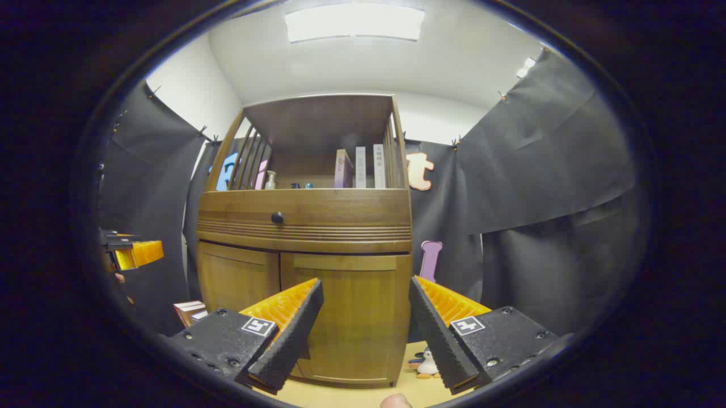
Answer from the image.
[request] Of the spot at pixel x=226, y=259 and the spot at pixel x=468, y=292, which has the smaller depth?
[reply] spot at pixel x=226, y=259
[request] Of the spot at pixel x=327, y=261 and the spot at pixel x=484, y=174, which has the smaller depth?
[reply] spot at pixel x=327, y=261
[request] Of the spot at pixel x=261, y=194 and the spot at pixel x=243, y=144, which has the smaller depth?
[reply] spot at pixel x=261, y=194
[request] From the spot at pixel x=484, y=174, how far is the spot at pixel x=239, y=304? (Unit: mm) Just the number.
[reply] 1261
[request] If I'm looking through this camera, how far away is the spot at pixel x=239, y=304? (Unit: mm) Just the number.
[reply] 315
